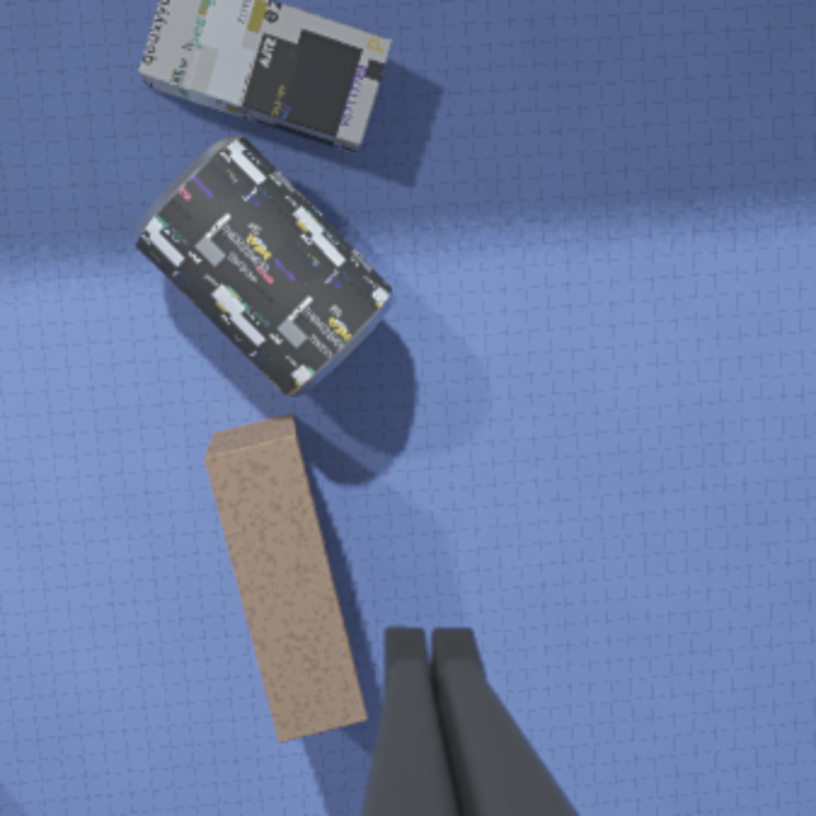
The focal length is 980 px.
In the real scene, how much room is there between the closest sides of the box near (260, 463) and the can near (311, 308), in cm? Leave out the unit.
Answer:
1.2
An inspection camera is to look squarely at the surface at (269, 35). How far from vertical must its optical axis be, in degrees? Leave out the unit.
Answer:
0
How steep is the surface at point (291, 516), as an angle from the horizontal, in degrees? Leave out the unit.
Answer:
0
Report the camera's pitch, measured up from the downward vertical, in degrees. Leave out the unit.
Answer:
10
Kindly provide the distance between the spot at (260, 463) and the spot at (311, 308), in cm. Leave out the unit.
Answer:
7.3
